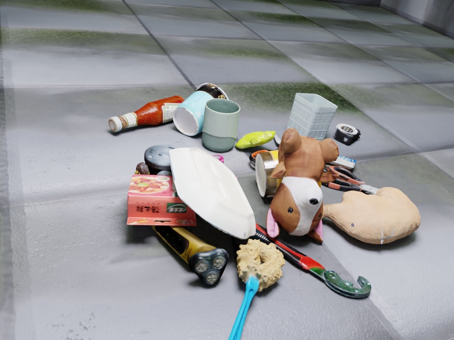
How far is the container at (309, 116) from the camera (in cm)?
114.8
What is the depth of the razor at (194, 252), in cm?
70.9
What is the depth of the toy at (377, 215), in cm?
86.1
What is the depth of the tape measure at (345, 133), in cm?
121.9
